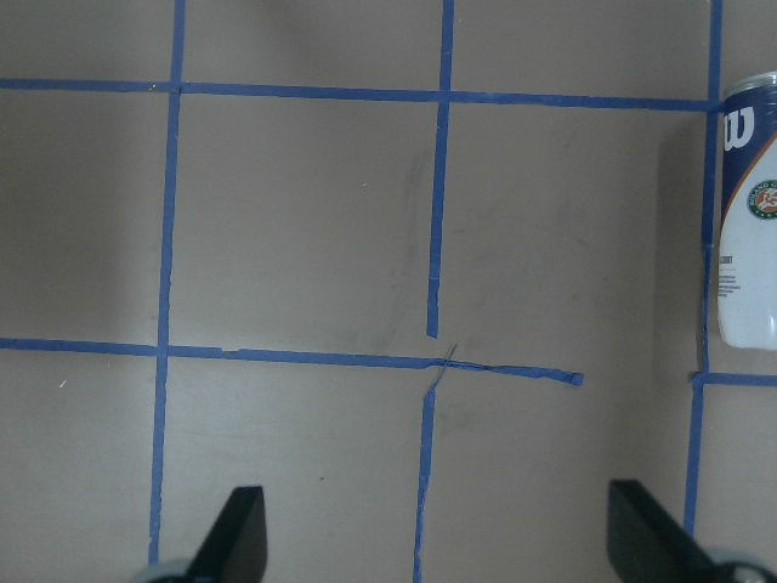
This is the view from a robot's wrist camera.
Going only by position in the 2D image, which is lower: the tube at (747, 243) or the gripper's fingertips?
the gripper's fingertips
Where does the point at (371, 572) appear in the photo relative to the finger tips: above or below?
below
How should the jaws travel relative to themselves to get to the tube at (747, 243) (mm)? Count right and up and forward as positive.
264, 67, 291
